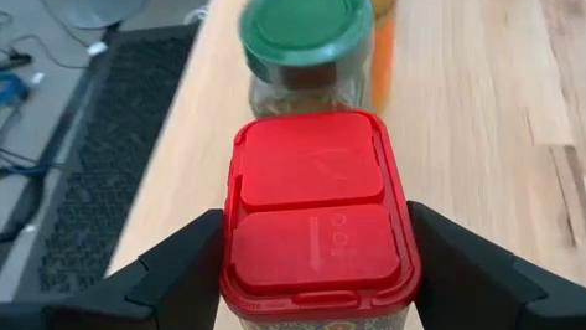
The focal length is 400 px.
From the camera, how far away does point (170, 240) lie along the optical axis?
3.21 inches

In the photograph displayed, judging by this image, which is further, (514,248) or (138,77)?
(138,77)

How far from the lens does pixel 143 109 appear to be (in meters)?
0.705

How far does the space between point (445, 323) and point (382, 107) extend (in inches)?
6.51

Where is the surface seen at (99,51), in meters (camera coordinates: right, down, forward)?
(-0.840, -0.493, 1.701)

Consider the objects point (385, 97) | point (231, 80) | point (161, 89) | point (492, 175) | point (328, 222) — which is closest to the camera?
point (328, 222)

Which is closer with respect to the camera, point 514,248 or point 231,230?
point 231,230

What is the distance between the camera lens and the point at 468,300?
7.4cm

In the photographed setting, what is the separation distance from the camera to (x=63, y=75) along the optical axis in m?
1.661

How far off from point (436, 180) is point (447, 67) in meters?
0.078

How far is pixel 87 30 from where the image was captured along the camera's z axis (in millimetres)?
1789

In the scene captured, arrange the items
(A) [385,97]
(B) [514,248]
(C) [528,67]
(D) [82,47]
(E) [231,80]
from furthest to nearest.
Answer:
(D) [82,47], (C) [528,67], (B) [514,248], (E) [231,80], (A) [385,97]

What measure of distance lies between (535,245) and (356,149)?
29.1cm

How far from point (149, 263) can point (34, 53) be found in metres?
2.111

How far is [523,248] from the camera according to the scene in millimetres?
330

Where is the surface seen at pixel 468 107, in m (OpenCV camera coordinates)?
(0.100, -0.033, 0.230)

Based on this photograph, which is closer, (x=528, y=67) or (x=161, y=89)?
(x=528, y=67)

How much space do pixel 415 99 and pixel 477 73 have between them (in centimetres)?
4.1

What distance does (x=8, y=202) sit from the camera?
1.371 meters

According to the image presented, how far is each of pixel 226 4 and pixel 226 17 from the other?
1.6 centimetres

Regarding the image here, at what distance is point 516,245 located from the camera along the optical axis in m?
0.333

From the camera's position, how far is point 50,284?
1.856 ft

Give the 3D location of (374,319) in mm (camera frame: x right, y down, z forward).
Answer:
(18, 34, 90)
